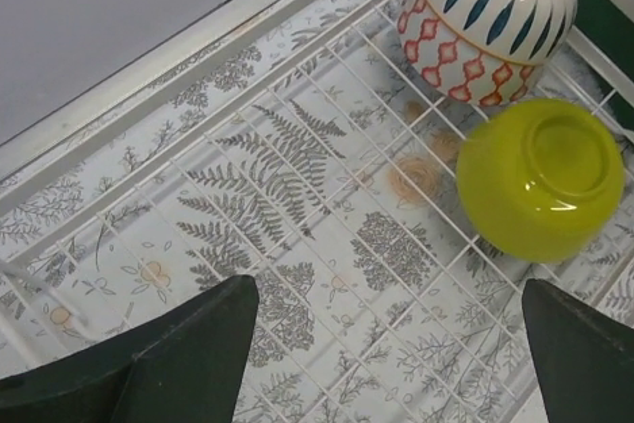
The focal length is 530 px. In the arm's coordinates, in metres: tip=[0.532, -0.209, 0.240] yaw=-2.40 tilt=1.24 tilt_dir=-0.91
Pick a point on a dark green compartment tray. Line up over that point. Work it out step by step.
Dark green compartment tray: pixel (600, 20)
Going straight down, the gripper lands at: (321, 362)
Gap right in the picture ≈ 0.189 m
Gap up in the picture ≈ 0.246 m
Picture right, in the arm's axes = (cos(yaw), sin(yaw)) = (cos(-2.40), sin(-2.40)) = (-0.737, -0.675)
Picture up, in the arm's axes = (-sin(yaw), cos(yaw)) = (0.675, -0.737)
Move = gap right * picture right + gap up * picture up = 0.189 * (-0.737, -0.675) + 0.246 * (0.675, -0.737) = (0.027, -0.309) m
Goal = tip + move = (0.532, -0.209) + (0.027, -0.309) = (0.559, -0.518) m
Length of the move = sqrt(0.027^2 + (-0.309)^2) = 0.310 m
Already lined up (within 0.02 m)? 0.310 >= 0.02, so no
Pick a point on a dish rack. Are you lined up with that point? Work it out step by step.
Dish rack: pixel (288, 158)
Going straight down, the gripper lands at: (321, 362)
Gap right in the picture ≈ -0.032 m
Gap up in the picture ≈ 0.143 m
Picture right, in the arm's axes = (cos(yaw), sin(yaw)) = (cos(-2.40), sin(-2.40)) = (-0.737, -0.675)
Picture up, in the arm's axes = (-sin(yaw), cos(yaw)) = (0.675, -0.737)
Move = gap right * picture right + gap up * picture up = -0.032 * (-0.737, -0.675) + 0.143 * (0.675, -0.737) = (0.120, -0.084) m
Goal = tip + move = (0.532, -0.209) + (0.120, -0.084) = (0.652, -0.293) m
Length of the move = sqrt(0.120^2 + (-0.084)^2) = 0.146 m
Lined up (within 0.02 m)? 0.146 >= 0.02, so no
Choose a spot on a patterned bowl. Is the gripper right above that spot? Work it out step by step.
Patterned bowl: pixel (456, 68)
Going straight down, the gripper lands at: (321, 362)
Gap right in the picture ≈ 0.073 m
Gap up in the picture ≈ 0.187 m
Picture right, in the arm's axes = (cos(yaw), sin(yaw)) = (cos(-2.40), sin(-2.40)) = (-0.737, -0.675)
Picture up, in the arm's axes = (-sin(yaw), cos(yaw)) = (0.675, -0.737)
Move = gap right * picture right + gap up * picture up = 0.073 * (-0.737, -0.675) + 0.187 * (0.675, -0.737) = (0.072, -0.187) m
Goal = tip + move = (0.532, -0.209) + (0.072, -0.187) = (0.604, -0.396) m
Length of the move = sqrt(0.072^2 + (-0.187)^2) = 0.200 m
Lined up (within 0.02 m)? 0.200 >= 0.02, so no
